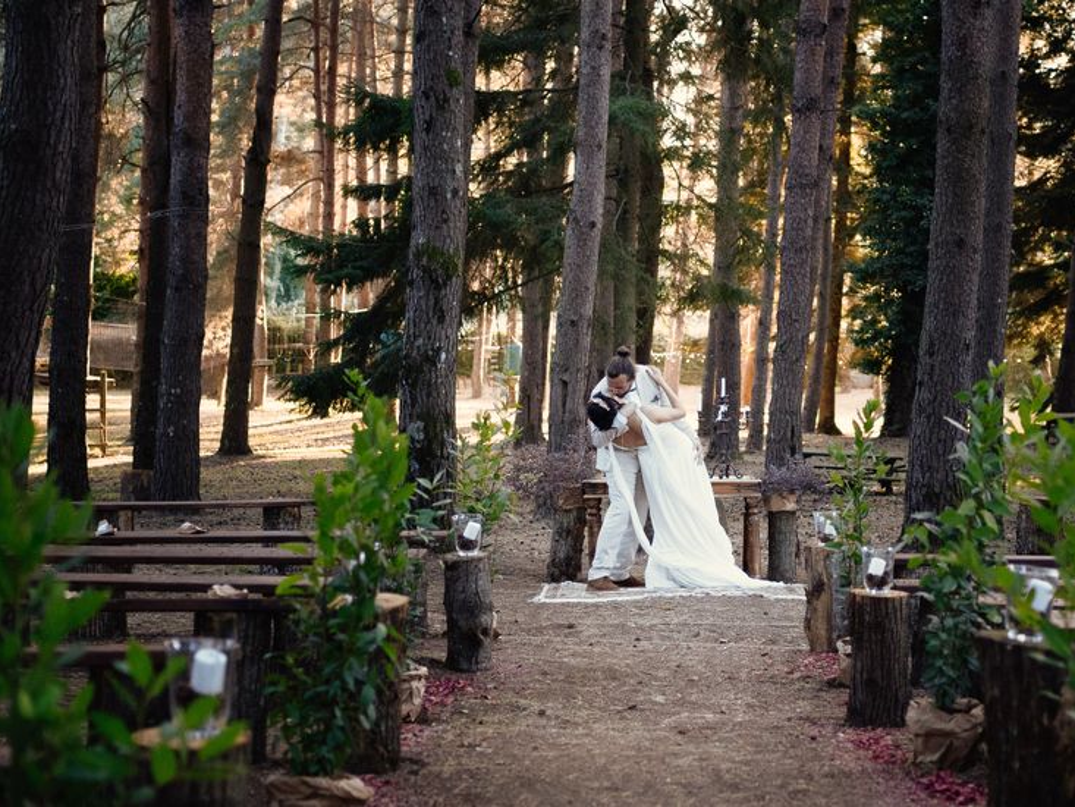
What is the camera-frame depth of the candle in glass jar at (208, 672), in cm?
358.0
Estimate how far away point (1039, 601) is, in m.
4.39
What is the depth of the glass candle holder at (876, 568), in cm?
616.8
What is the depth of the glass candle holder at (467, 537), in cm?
759.0
